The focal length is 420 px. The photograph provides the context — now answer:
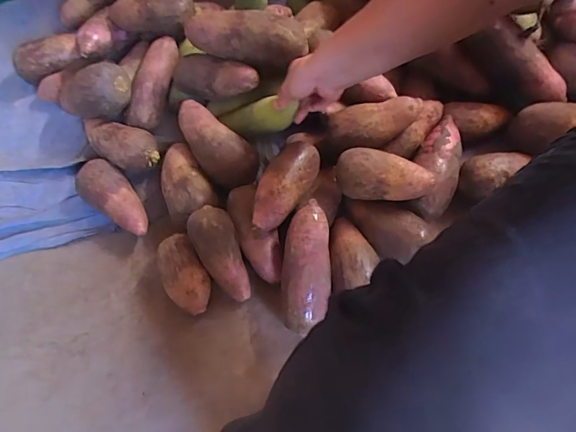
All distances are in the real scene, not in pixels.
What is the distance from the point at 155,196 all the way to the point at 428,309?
2.051 feet

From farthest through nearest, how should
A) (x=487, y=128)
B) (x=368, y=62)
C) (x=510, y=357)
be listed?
1. (x=487, y=128)
2. (x=368, y=62)
3. (x=510, y=357)

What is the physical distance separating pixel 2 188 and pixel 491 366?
0.838 m

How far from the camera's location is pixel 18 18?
0.932 m

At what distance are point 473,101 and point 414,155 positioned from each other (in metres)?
0.147

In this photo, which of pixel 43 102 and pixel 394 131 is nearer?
pixel 394 131

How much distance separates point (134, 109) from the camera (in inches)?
28.90

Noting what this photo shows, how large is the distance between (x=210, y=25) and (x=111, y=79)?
19.2cm

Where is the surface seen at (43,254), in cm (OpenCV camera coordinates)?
(-40.9, 6.4, 71.0)

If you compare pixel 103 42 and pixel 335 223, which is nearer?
pixel 335 223

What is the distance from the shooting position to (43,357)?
63.5 centimetres

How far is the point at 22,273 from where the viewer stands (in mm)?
702

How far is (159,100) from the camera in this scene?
0.750m

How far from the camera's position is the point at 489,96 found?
700 millimetres

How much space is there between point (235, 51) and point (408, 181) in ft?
1.081

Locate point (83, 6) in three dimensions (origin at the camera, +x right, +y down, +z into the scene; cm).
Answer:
(-41.9, -43.1, 87.0)

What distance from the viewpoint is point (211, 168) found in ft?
2.215

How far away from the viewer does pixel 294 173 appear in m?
0.613

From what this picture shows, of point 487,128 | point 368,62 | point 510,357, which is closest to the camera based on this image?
point 510,357

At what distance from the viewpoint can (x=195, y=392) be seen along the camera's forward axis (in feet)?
1.977

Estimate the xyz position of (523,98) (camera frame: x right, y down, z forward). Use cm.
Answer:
(37.4, -18.8, 67.4)

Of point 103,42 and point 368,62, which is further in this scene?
point 103,42

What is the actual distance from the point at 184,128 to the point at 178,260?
0.700ft
